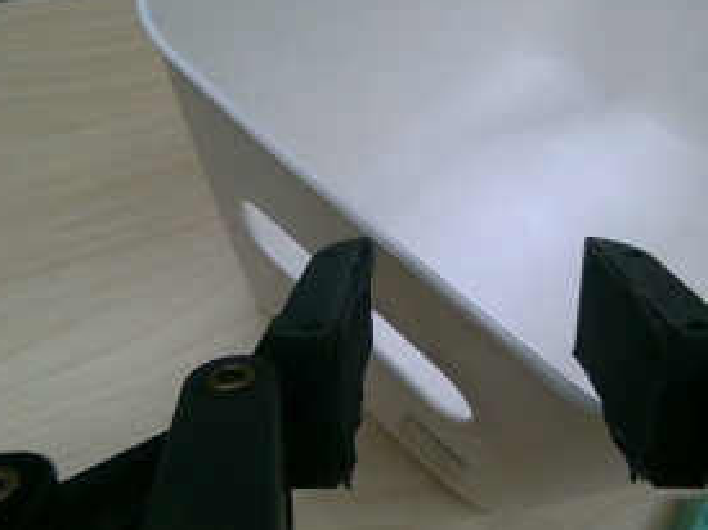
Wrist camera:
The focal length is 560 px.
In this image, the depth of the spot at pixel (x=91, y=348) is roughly 24.7 centimetres.
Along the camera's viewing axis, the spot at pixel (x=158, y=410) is 23.4 centimetres out.
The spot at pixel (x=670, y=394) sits 7.0 centimetres from the camera.
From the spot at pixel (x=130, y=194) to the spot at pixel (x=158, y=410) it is 11.1 centimetres.
